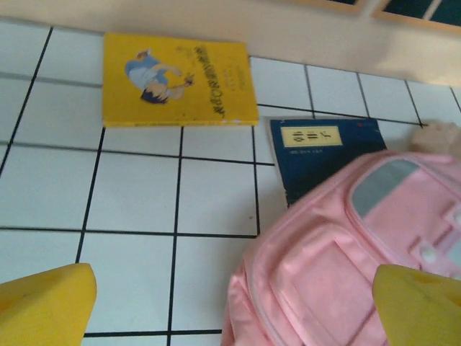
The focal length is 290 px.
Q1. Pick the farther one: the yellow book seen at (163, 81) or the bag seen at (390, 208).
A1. I think the yellow book.

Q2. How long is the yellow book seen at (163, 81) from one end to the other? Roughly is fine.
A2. I'd guess 207 mm.

